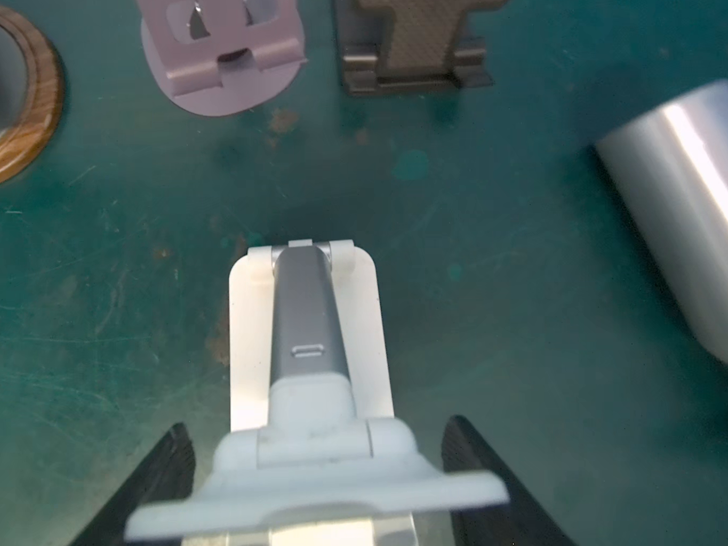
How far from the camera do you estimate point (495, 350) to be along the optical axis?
185mm

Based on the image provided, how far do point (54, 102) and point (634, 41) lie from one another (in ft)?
1.013

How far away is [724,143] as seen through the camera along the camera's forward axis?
16.4 cm

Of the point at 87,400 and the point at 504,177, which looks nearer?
the point at 87,400

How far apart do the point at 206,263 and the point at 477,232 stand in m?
0.133

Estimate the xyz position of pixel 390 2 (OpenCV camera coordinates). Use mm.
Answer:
(10, -103, 139)

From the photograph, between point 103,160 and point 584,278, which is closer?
point 103,160

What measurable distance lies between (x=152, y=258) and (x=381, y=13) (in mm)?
144

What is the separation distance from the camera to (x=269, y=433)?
3.35 inches

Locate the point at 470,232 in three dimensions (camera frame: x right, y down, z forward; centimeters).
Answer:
(5.1, -2.0, 18.7)

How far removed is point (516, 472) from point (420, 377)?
57 mm

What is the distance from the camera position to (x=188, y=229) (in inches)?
6.35

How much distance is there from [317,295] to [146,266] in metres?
0.094

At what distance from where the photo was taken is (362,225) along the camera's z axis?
0.177 meters

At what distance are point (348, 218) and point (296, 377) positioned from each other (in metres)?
0.094

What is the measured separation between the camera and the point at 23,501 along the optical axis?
14.3 centimetres

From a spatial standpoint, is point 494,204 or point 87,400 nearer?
point 87,400

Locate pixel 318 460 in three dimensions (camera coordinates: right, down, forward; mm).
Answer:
(-11, 38, 81)

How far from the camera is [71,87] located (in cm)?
15.4

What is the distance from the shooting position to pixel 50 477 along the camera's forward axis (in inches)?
5.71

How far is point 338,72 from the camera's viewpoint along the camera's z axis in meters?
0.180
